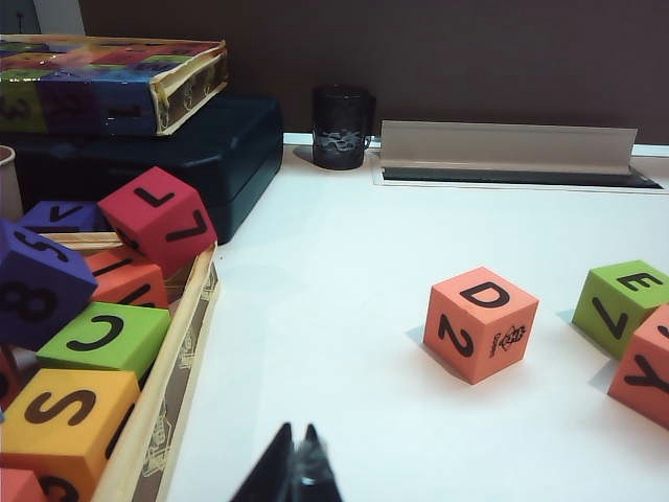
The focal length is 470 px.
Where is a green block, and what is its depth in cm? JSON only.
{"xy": [110, 337], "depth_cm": 26.6}
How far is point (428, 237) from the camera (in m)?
0.494
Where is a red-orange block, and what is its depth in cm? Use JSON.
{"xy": [640, 386], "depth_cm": 29.3}
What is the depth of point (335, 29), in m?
0.648
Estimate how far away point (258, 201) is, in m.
0.562
